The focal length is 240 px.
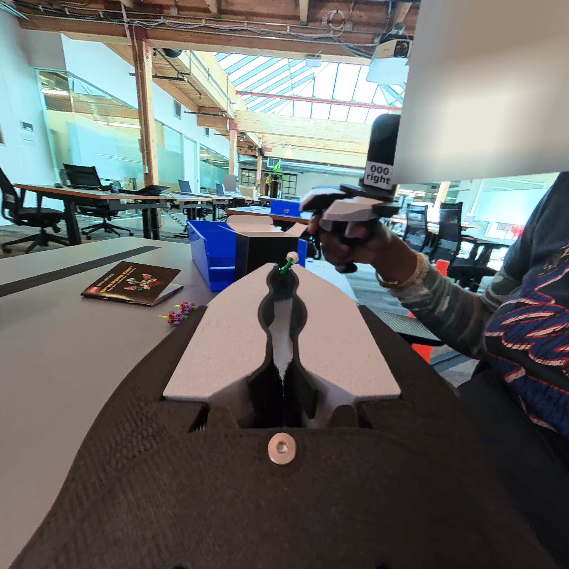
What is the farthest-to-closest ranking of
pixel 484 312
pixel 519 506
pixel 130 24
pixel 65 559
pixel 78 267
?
pixel 130 24 → pixel 78 267 → pixel 484 312 → pixel 519 506 → pixel 65 559

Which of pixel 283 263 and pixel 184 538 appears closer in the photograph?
pixel 184 538

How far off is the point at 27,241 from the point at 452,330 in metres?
4.389

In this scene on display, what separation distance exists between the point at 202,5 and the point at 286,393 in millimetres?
5368

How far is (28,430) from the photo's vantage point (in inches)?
6.98

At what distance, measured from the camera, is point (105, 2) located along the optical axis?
11.584ft

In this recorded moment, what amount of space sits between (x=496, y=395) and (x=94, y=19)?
6036 millimetres

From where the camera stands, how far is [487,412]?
0.786 ft

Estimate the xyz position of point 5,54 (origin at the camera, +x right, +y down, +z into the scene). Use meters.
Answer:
(-4.207, -3.469, 3.604)

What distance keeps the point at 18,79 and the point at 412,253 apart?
254.65 inches

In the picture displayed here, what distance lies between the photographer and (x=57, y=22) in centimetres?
364.4

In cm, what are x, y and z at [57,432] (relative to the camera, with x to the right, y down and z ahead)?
(-17.0, 11.0, 17.8)

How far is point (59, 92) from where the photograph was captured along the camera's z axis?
13.608ft

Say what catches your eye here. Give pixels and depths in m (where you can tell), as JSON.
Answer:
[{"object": "green stem", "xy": [285, 269]}, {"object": "dark booklet", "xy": [132, 283], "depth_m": 0.411}, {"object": "blue bin", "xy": [212, 255]}, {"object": "black box", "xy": [271, 249], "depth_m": 0.400}]

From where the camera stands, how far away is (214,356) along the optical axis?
0.243ft

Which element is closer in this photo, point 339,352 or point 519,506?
point 339,352

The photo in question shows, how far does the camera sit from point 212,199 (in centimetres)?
417.6

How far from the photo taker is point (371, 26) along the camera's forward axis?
3248 millimetres
